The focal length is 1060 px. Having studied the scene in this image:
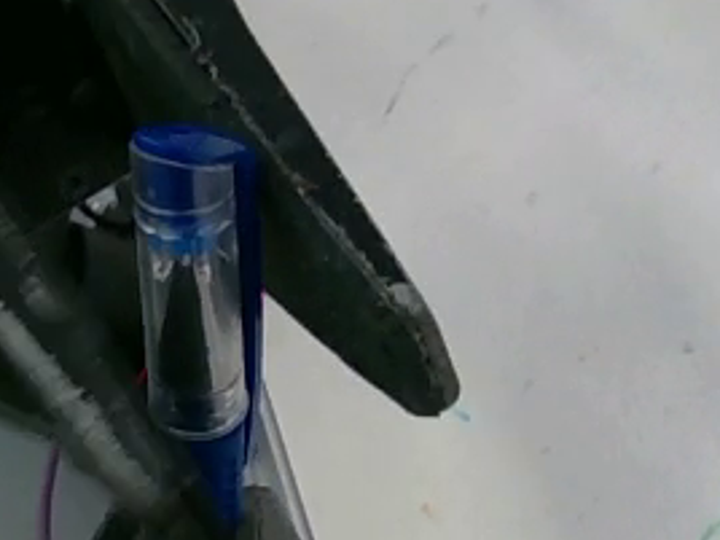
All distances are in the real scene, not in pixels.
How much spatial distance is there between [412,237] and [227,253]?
1.081 feet

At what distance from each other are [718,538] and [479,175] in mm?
163

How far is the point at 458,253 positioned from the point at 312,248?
1.000ft

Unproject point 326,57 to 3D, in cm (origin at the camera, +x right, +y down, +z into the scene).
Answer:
(-1.7, -10.0, 50.7)

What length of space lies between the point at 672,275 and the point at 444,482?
0.106m

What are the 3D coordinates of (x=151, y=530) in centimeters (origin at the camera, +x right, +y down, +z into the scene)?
(-2.2, 2.8, 10.9)

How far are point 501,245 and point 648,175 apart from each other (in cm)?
6.0

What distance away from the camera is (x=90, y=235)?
0.481 metres

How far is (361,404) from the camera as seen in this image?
0.419 metres

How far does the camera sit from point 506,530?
0.352 metres

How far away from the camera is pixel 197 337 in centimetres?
10.2

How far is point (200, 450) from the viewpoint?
0.363 ft

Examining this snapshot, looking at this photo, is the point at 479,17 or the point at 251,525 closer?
the point at 251,525

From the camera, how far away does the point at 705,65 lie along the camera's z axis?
352 mm

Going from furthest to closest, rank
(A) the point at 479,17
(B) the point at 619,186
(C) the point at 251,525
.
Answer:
(A) the point at 479,17 > (B) the point at 619,186 > (C) the point at 251,525

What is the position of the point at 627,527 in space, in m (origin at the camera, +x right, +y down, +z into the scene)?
(0.078, 0.077, 0.322)

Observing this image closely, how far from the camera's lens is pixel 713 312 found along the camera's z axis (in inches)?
12.73

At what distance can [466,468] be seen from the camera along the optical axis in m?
0.373

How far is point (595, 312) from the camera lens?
35.3 centimetres

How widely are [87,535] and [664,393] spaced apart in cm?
33.9

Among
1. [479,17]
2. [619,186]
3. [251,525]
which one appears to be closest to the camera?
[251,525]
